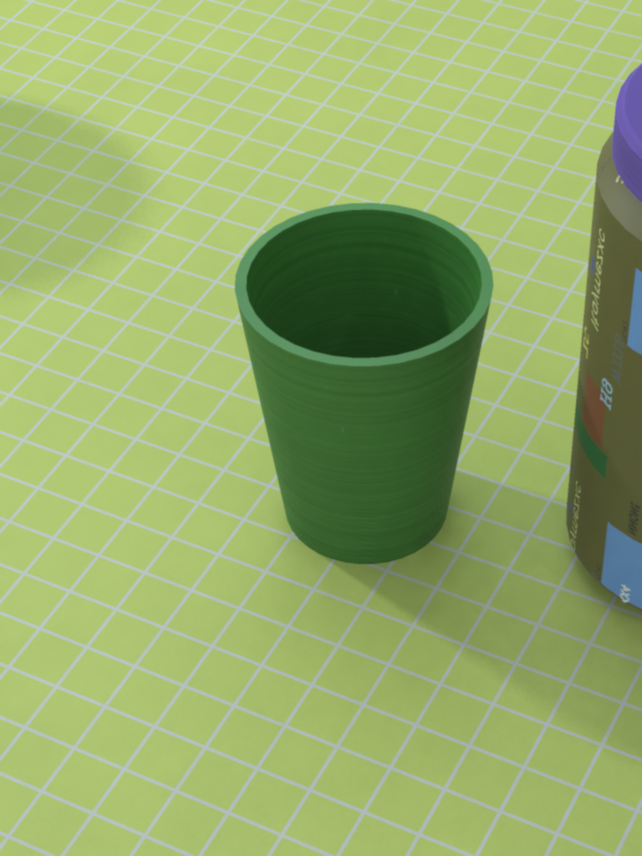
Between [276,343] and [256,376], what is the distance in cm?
2.8

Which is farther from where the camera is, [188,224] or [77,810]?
[188,224]

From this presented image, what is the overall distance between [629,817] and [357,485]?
4.38 inches

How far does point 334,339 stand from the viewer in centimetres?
55.6

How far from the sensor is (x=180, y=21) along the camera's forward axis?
0.760m

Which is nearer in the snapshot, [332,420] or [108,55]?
[332,420]

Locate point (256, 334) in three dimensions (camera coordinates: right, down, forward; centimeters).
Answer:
(-1.6, -2.4, 49.8)

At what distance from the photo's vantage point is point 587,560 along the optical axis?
0.536m

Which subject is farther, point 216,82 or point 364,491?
point 216,82

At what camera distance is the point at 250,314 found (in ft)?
1.645

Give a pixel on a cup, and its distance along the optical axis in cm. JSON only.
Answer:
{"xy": [364, 414], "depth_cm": 50.0}

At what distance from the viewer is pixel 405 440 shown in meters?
0.511

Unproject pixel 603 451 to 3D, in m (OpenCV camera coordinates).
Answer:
(0.073, 0.006, 0.505)

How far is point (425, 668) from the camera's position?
1.714 ft

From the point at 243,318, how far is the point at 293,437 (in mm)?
36

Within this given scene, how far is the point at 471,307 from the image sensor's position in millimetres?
522

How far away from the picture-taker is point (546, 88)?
721 mm

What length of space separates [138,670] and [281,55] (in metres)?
0.300
